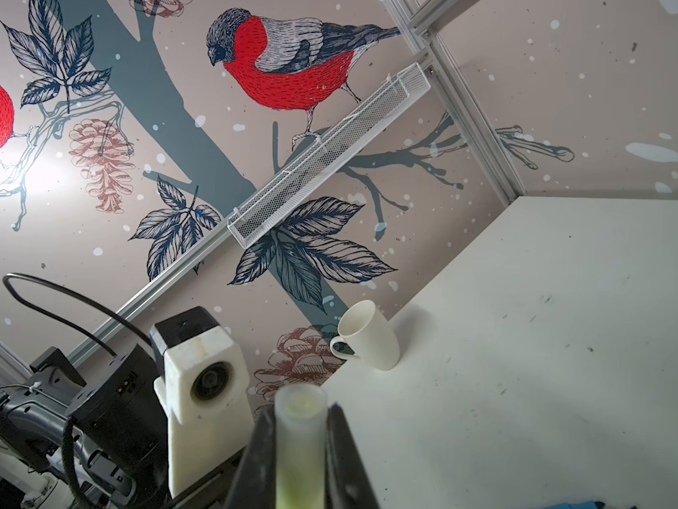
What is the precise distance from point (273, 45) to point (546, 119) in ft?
1.745

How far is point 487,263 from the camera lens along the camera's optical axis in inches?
26.20

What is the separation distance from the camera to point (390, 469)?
475 millimetres

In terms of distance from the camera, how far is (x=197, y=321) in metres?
0.166

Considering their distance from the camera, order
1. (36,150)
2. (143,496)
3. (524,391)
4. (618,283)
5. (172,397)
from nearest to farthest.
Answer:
(172,397), (143,496), (524,391), (618,283), (36,150)

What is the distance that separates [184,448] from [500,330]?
19.36 inches

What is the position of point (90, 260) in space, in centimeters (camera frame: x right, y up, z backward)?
(-48.6, -1.1, -58.6)

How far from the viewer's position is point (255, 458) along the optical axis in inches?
2.91

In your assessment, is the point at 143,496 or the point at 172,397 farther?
the point at 143,496

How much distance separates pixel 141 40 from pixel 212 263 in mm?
417

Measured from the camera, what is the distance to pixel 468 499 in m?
0.394

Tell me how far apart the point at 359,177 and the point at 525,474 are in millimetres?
528

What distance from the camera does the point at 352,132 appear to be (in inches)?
25.34

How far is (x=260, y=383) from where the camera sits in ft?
2.416

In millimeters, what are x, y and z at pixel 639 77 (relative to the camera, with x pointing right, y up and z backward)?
(410, 229, -495)

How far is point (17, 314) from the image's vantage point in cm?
56.1

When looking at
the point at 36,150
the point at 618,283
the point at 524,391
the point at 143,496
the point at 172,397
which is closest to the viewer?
the point at 172,397

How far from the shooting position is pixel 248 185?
2.147 feet

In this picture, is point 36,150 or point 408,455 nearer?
point 408,455

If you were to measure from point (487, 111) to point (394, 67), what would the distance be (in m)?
0.217

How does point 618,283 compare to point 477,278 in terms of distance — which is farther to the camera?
point 477,278

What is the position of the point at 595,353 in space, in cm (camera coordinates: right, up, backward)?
(29.7, -10.7, -43.1)

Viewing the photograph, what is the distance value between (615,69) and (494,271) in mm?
325
